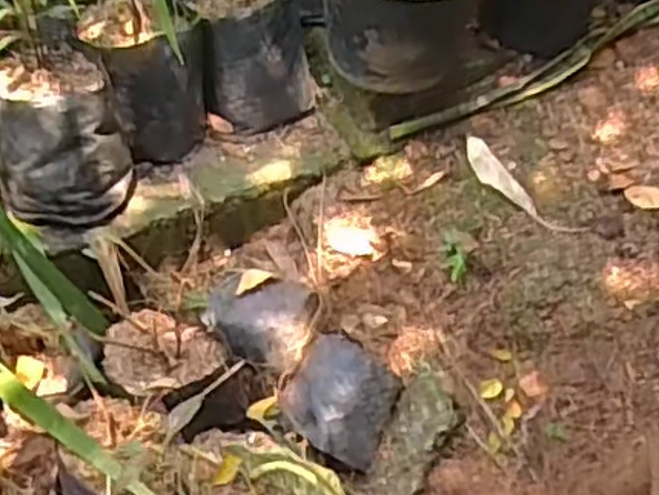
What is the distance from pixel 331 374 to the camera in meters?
0.791

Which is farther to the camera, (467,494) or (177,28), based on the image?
(177,28)

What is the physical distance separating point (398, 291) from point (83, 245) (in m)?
0.320

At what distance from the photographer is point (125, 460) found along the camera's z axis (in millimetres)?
704

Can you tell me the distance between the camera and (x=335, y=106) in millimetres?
988

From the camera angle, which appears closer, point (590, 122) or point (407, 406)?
point (407, 406)

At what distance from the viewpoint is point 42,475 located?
73.7 cm

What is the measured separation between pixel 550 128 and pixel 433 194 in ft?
0.496

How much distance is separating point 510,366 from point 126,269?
0.382m

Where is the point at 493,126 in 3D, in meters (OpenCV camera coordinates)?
(0.178, -0.131, 0.963)

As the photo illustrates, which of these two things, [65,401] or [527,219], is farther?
[527,219]

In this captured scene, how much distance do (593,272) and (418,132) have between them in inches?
9.51

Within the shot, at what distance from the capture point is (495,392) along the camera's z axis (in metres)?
0.837

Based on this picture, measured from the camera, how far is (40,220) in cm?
81.9

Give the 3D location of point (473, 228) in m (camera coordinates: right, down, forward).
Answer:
(0.148, -0.020, 0.905)

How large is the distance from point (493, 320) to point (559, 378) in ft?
0.268

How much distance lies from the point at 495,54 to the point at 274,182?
292mm

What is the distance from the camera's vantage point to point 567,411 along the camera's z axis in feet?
2.673

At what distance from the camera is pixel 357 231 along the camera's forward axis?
3.051 ft

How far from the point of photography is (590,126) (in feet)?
3.201

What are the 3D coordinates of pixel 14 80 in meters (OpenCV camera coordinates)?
(-0.288, -0.152, 0.783)

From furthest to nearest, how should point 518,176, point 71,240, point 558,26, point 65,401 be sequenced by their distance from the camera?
point 558,26 > point 518,176 > point 71,240 > point 65,401

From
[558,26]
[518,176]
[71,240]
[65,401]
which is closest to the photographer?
[65,401]
